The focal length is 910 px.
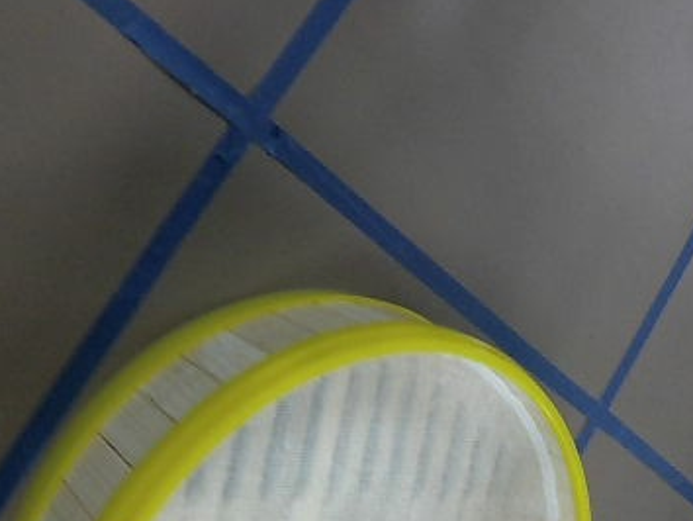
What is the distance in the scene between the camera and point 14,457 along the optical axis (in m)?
0.299

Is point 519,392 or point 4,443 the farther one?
point 519,392

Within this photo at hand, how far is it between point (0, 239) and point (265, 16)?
0.374 feet

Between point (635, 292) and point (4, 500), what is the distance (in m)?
0.304

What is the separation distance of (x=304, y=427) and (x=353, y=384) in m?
0.024

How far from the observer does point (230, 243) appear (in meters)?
0.325

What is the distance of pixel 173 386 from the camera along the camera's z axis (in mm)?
292

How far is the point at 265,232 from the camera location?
0.332 metres

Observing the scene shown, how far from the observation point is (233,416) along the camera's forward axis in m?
0.264

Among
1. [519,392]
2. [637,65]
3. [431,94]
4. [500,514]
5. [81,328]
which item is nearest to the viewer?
[81,328]

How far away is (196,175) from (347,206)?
6.2cm

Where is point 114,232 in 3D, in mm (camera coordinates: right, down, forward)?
(-76, -9, 303)

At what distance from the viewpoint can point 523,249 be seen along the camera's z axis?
1.323ft

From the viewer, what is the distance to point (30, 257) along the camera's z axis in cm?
29.1

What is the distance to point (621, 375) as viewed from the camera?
457mm

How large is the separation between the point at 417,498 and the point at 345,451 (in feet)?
0.149

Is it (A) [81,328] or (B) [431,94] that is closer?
(A) [81,328]

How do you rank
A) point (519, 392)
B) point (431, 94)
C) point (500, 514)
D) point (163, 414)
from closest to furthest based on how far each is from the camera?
point (163, 414) → point (519, 392) → point (431, 94) → point (500, 514)

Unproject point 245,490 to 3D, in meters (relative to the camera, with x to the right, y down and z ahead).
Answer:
(-0.035, 0.081, 0.318)

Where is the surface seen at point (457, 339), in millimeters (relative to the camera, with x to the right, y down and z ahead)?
(38, 27, 309)

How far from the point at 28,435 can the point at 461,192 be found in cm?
19.0

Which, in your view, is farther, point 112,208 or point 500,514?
point 500,514

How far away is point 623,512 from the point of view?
47.9 cm
